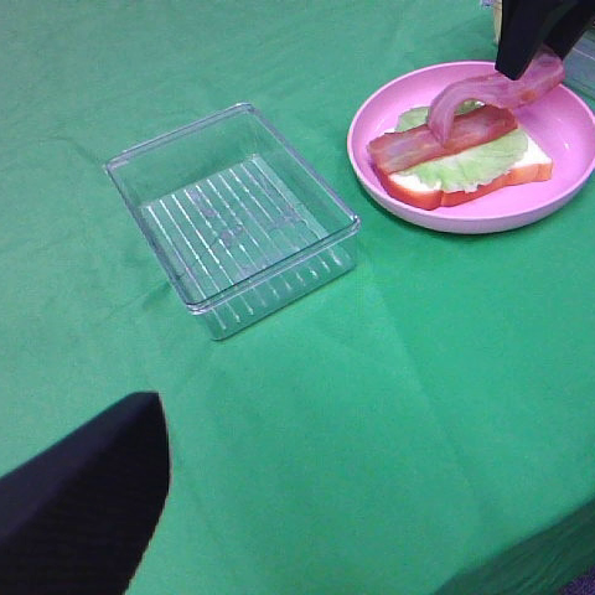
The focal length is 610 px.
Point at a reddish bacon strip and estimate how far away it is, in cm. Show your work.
Position in the image: (397, 151)
Edges: (372, 158), (513, 114)
Apparent span = sqrt((513 - 372)**2 + (158 - 114)**2) = 148 px
Physical span ~ 12.7 cm
Depth = focal length * physical span / apparent span = 610 * 12.7 / 148 = 52.3 cm
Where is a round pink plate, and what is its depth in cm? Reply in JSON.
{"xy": [559, 120], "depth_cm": 54.7}
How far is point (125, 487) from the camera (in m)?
0.102
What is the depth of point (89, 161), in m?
0.581
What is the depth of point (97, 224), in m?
0.525
